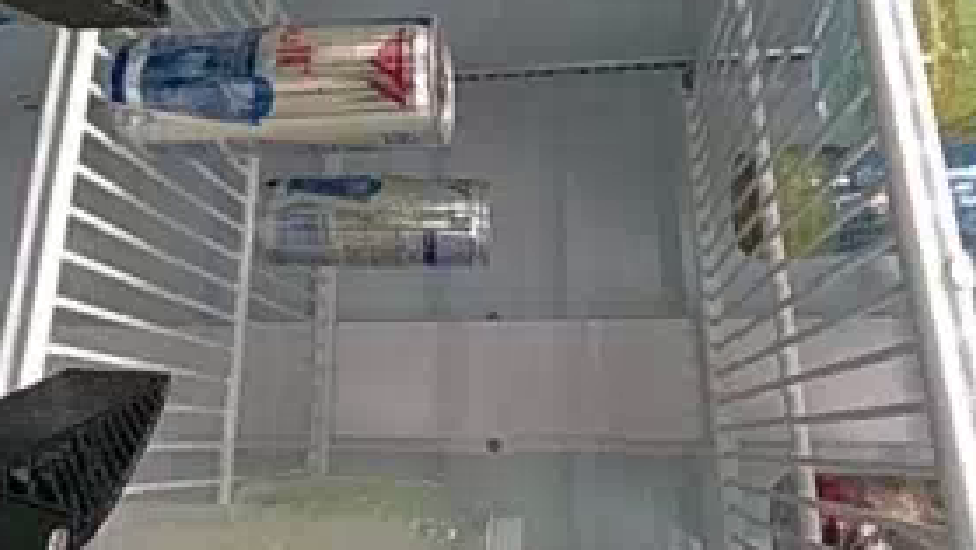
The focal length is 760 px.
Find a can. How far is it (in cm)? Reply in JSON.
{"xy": [341, 222], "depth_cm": 42.9}
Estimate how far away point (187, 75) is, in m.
0.296
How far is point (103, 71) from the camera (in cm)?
30.7
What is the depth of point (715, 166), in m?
0.509
